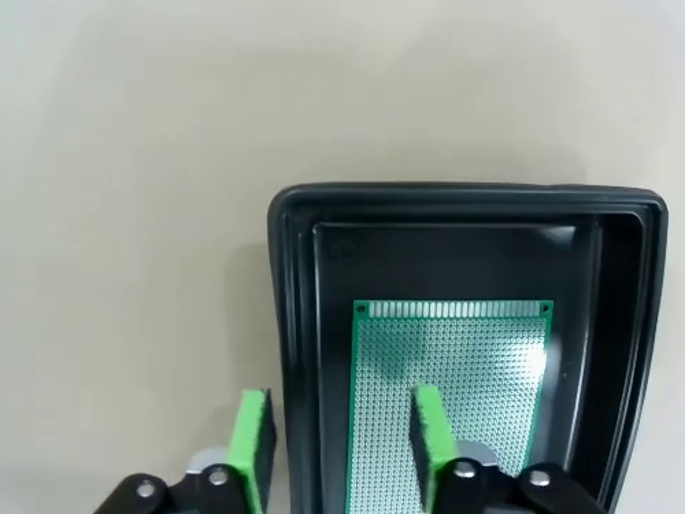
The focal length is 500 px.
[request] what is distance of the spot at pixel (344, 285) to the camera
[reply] 7.0 inches.
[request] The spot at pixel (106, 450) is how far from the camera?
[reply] 7.2 inches.
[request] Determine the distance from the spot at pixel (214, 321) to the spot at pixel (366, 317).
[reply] 2.2 inches.
